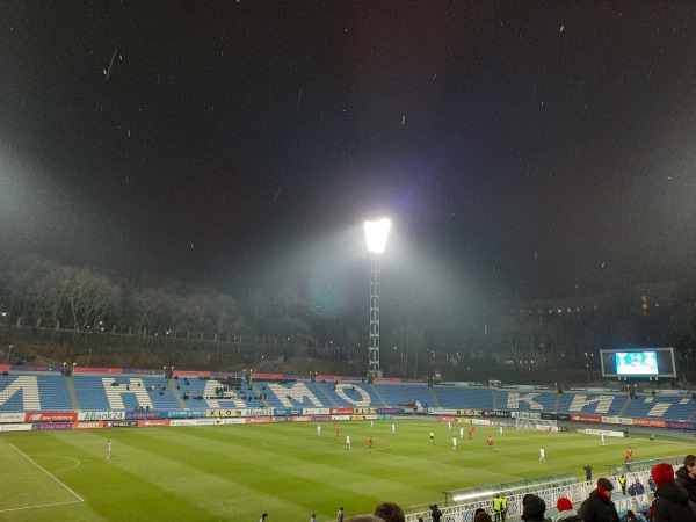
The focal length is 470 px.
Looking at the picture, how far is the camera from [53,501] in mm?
23438

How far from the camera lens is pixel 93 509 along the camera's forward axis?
22.2 metres

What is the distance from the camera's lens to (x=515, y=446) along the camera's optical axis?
47.8m

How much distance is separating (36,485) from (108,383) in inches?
1852

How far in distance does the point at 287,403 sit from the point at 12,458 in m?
47.5

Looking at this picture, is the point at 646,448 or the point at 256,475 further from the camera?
the point at 646,448

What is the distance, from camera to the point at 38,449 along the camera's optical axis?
38.8m

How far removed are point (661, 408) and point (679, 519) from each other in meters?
79.2

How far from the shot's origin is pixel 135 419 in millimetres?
60812

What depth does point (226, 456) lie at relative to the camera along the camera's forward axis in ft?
123

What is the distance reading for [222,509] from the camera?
2259 cm

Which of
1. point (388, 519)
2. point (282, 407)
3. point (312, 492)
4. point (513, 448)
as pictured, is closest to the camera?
point (388, 519)

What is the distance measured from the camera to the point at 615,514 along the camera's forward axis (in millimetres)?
6938

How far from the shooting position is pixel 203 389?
76.5 meters

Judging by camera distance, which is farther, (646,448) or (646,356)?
(646,356)

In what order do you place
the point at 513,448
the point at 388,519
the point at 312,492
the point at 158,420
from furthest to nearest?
the point at 158,420 > the point at 513,448 > the point at 312,492 > the point at 388,519

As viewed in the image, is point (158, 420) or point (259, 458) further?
point (158, 420)

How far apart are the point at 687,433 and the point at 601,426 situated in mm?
11190

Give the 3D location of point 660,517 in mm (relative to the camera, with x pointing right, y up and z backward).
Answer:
(3914, -3217, -5875)

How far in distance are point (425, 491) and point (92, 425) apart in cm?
4681

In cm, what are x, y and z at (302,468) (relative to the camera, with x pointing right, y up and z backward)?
(-328, -1482, -3359)

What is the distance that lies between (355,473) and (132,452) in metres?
19.0

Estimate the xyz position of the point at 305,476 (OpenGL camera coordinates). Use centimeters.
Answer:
(-279, -1419, -3095)
